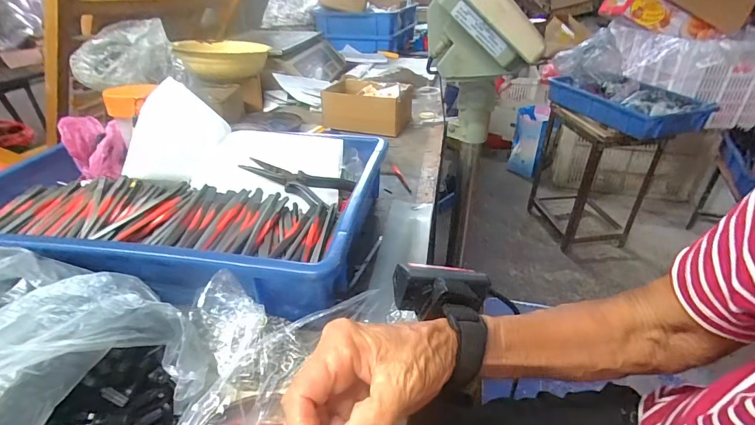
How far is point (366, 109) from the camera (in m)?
0.725
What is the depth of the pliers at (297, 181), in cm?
47.9
